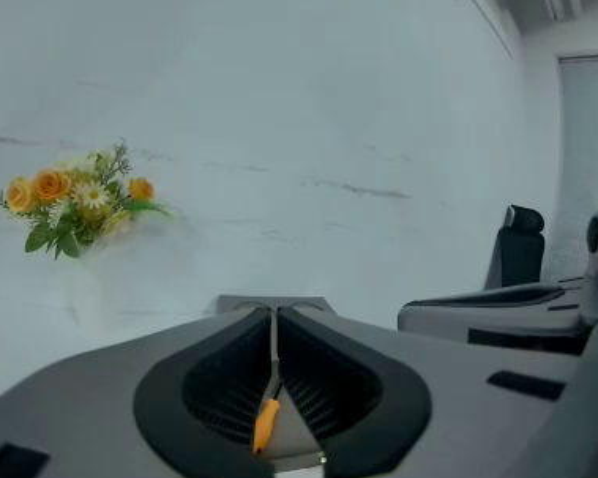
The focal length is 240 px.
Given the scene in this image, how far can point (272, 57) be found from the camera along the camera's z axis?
0.381 m

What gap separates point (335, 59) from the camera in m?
0.447

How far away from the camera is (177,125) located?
13.53 inches

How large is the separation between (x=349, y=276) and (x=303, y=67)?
53.1 cm

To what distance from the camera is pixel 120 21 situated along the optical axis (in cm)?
22.9

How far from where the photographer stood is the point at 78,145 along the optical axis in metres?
0.272

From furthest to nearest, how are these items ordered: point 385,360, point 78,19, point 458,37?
1. point 458,37
2. point 78,19
3. point 385,360

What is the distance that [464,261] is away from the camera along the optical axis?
1.044m

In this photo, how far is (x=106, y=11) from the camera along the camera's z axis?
209 millimetres

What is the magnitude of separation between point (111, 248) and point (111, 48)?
33.6cm

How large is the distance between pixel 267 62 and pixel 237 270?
0.427 metres

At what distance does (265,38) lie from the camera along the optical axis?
361 millimetres

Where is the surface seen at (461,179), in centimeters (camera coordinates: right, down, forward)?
(65.8, -21.7, 85.4)

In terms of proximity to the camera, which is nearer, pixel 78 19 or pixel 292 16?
pixel 78 19

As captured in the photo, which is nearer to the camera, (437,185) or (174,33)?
(174,33)

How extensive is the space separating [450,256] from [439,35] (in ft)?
2.825

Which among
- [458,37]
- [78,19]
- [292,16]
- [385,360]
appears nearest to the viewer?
[385,360]

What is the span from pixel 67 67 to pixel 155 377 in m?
0.479

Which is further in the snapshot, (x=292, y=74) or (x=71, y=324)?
(x=292, y=74)

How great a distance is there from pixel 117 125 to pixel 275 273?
16.78 inches

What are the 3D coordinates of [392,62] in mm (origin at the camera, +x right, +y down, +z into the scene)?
(272, -473, 531)

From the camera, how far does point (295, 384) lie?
0.340 ft

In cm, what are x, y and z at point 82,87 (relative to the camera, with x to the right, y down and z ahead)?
(-34.7, -23.2, 24.2)
